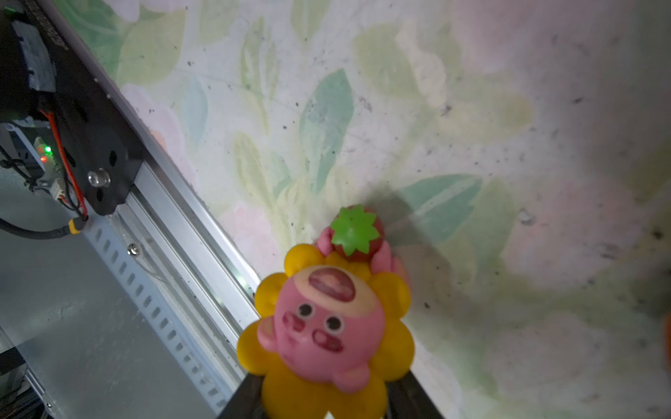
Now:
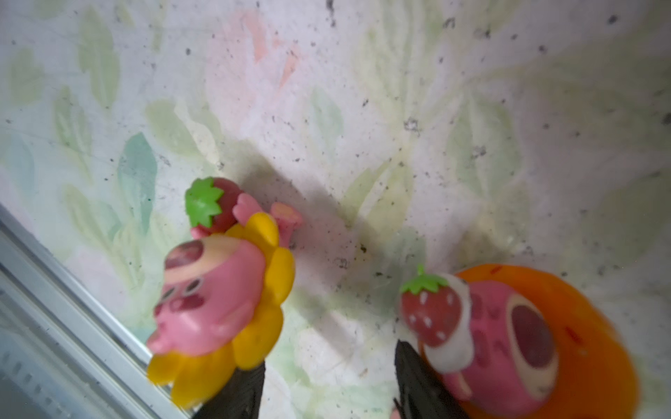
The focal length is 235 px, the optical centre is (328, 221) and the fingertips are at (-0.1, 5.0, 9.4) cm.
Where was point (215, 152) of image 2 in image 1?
[442, 91]
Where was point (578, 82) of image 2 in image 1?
out of view
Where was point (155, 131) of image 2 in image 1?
[361, 67]
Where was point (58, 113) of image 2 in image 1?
[245, 51]
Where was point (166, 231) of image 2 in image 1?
[345, 191]
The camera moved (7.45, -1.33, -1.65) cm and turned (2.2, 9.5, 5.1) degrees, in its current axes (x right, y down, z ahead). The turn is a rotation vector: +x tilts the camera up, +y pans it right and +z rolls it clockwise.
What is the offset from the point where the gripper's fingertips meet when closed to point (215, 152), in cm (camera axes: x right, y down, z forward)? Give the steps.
Match in image 1: (442, 91)
Lens distortion: small
Without the rotation = (442, 91) rotated by (-2.2, -9.5, -5.1) degrees = (385, 102)
Disparity in x = 385 - 215 = 170 px
Pixels from centre = 385 - 328 = 57 px
Depth = (focal length * move right - pixels from centre * move ahead) / disparity = (235 * 7.45 - 57 * (-1.65)) / 170 = (1750.75 - (-94.05)) / 170 = 1844.8 / 170 = 10.9 cm
Right of the camera: about -5.2 cm
Down from the camera: about -3.0 cm
From the fingertips = (right, down, depth) - fingertips = (-5.2, -3.0, 10.9) - (-0.1, 5.0, 9.4) = (-5.1, -8.0, 1.5) cm
Between the fingers? no
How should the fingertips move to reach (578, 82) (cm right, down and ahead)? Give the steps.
Match in image 1: out of view, so can't triangulate
Depth by eye: about 7.8 cm
Right of the camera: about 8.3 cm
Down from the camera: about -4.4 cm
From the fingertips = (right, down, depth) - fingertips = (8.3, -4.4, 7.8) - (-0.1, 5.0, 9.4) = (8.4, -9.4, -1.6) cm
Between the fingers? no
